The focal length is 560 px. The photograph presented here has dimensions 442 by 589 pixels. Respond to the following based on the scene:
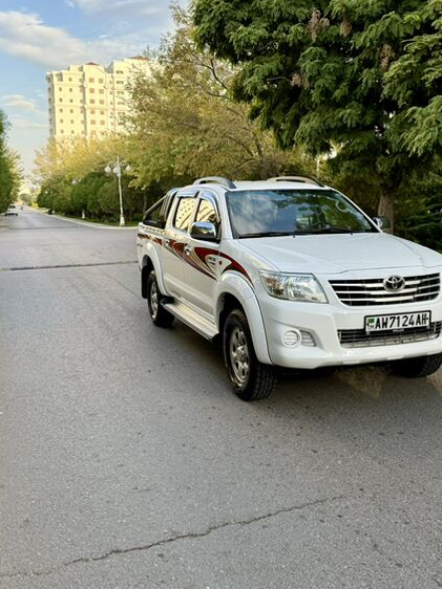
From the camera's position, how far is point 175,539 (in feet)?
9.88

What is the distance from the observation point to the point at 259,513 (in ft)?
10.6

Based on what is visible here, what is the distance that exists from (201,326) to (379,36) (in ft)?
20.3

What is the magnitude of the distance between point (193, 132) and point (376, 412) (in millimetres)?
20510

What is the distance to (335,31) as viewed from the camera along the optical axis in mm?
9939

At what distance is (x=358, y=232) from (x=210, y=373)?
208 centimetres

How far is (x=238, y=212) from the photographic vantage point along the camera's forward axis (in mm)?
5586

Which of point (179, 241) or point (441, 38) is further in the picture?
point (441, 38)

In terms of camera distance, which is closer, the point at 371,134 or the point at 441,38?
the point at 441,38

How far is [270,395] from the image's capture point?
495 centimetres

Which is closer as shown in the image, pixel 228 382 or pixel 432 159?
pixel 228 382

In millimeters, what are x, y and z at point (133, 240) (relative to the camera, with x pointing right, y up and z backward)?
(-3957, 2475, -25285)

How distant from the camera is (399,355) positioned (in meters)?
4.31

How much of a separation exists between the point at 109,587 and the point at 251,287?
2.48 metres

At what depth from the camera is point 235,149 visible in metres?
22.8

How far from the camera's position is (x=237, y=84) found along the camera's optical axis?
12.5m

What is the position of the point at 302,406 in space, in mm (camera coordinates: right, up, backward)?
(687, -930, -4727)

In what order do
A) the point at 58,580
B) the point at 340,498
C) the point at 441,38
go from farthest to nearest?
the point at 441,38
the point at 340,498
the point at 58,580

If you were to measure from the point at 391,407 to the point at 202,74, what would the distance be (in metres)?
21.2

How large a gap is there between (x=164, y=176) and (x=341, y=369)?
32.7 m

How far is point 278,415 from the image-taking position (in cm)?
456

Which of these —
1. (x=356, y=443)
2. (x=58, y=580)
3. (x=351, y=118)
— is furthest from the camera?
(x=351, y=118)

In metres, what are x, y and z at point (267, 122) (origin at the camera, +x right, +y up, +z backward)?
(1.05, 3.92, -12.37)
